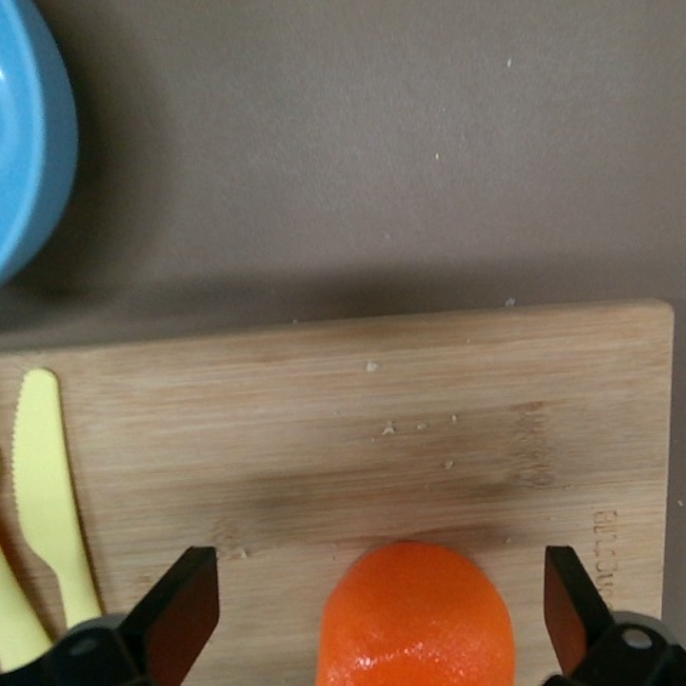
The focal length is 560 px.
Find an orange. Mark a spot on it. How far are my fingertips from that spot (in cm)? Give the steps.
Where the fingertips would meet: at (382, 558), depth ≈ 16.4 cm
Orange: at (415, 615), depth ≈ 18.3 cm
Forward = object depth - fingertip depth = 18.3 - 16.4 = 1.9 cm
Right of the fingertips ≈ 0.9 cm
Down from the fingertips ≈ 2.6 cm
Straight-line distance = √(forward² + right² + down²) = √(1.9² + 0.9² + 2.6²) = 3.3 cm
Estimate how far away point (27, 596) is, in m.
0.217
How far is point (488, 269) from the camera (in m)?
0.215
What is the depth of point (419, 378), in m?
0.208
